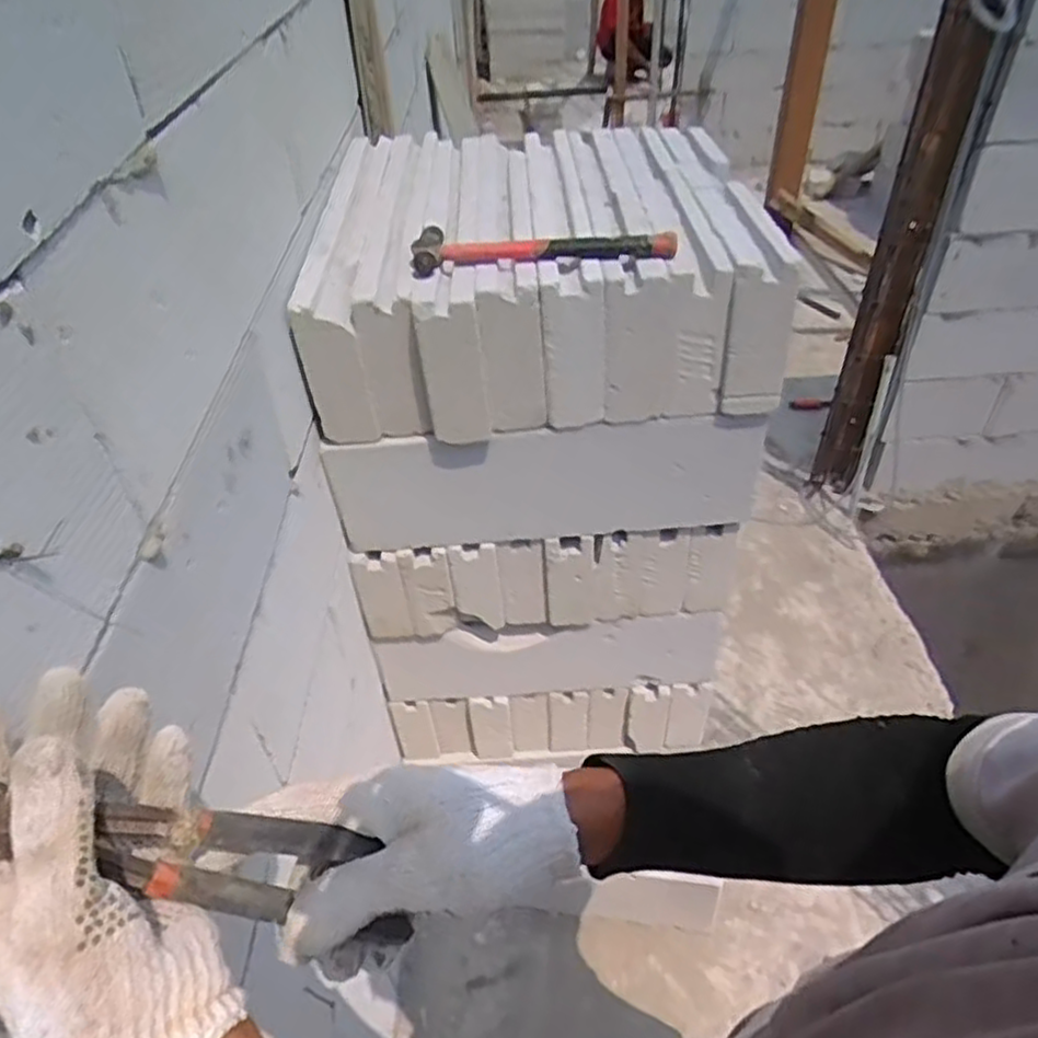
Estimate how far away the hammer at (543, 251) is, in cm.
90.1
